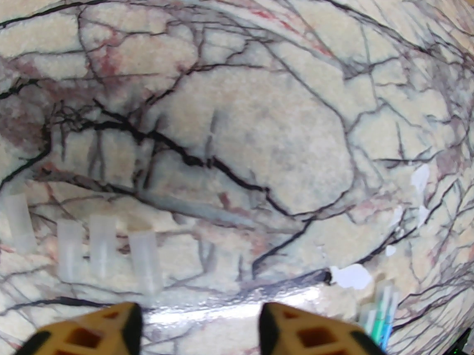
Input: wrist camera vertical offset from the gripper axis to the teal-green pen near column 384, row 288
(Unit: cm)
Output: 8.2 cm down
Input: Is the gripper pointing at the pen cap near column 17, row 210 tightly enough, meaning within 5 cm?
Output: no
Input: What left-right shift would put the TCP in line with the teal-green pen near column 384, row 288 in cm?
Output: 16.2 cm to the right
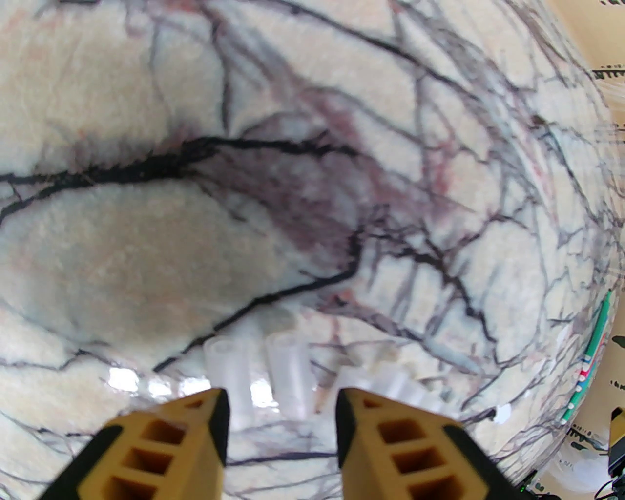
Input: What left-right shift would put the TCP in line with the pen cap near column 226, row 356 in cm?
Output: 1.5 cm to the left
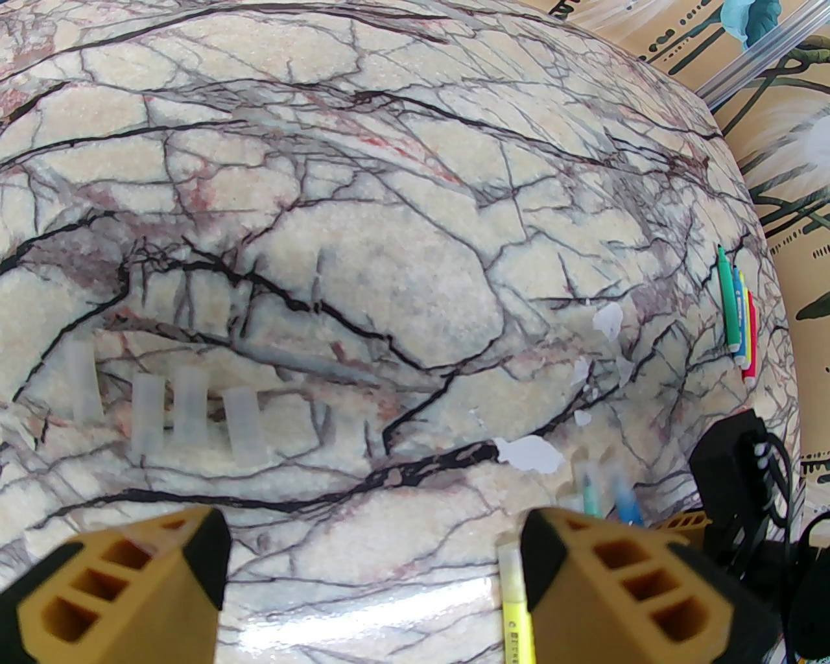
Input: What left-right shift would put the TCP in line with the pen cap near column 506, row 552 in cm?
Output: 7.8 cm to the right
